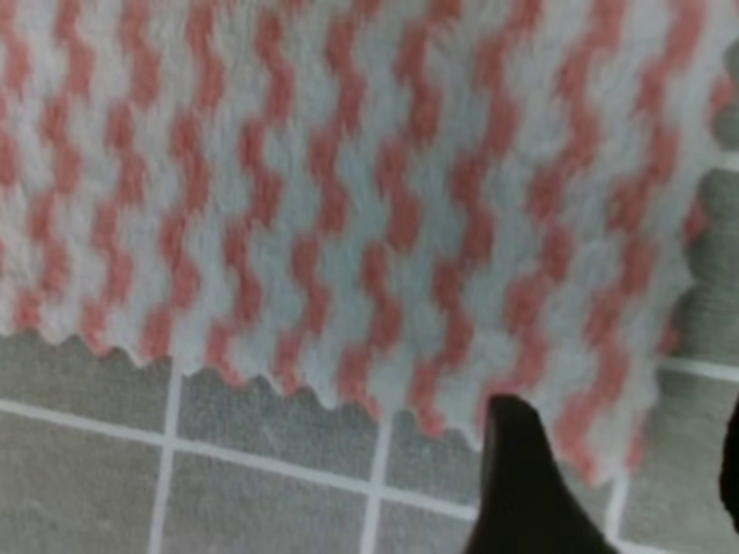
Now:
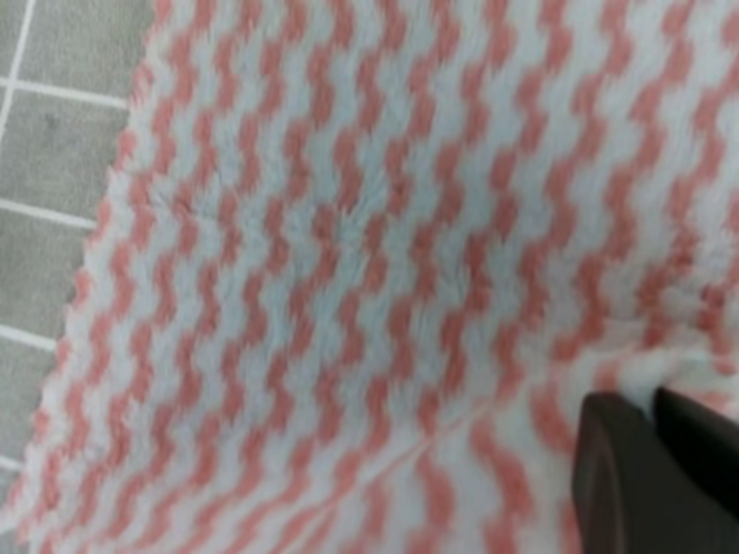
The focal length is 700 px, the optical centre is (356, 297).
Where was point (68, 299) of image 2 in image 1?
out of view
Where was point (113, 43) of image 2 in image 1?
out of view
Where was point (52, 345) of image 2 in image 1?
out of view
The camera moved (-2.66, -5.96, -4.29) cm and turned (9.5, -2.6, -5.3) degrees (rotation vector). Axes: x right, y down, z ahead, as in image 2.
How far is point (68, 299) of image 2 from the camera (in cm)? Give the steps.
Same point in image 1: out of view, so can't triangulate
Depth by eye ≈ 22.7 cm
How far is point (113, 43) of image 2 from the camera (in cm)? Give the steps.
Same point in image 1: out of view, so can't triangulate
Depth by eye ≈ 22.7 cm
